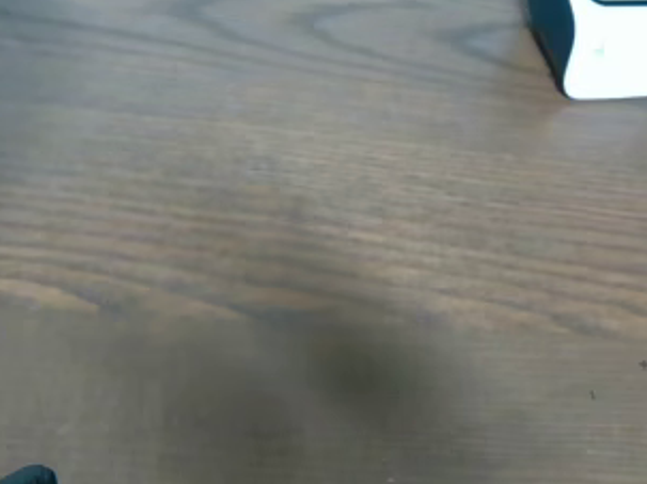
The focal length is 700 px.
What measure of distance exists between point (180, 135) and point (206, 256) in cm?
9.3

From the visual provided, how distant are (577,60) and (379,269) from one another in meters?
0.21

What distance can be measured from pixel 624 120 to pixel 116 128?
0.34 metres

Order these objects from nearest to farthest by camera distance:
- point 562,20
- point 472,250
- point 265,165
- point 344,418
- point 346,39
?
1. point 344,418
2. point 472,250
3. point 265,165
4. point 562,20
5. point 346,39

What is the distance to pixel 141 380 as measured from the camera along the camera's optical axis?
1.119 ft

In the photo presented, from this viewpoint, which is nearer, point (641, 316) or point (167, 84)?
point (641, 316)

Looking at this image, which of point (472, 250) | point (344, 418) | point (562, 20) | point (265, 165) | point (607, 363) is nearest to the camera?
point (344, 418)

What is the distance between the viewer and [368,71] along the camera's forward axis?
48.7 centimetres

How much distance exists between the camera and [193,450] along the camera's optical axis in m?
0.32

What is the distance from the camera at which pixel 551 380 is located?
1.157 ft

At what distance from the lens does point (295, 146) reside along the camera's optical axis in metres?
0.44

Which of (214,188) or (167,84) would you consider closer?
(214,188)

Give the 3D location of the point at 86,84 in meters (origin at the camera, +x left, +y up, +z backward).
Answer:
(0.149, 0.100, -0.459)

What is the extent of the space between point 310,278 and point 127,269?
97 mm

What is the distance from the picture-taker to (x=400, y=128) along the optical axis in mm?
456

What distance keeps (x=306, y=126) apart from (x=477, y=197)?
0.12 metres

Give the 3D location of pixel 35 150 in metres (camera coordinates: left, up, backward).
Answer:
(0.167, 0.053, -0.423)

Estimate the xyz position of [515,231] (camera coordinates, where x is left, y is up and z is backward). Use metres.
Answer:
(-0.117, 0.006, -0.411)

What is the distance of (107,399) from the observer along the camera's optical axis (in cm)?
33.4

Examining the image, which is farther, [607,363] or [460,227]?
[460,227]

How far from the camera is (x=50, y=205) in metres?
0.40

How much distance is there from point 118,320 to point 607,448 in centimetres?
25.4

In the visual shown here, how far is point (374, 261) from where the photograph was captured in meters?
0.39
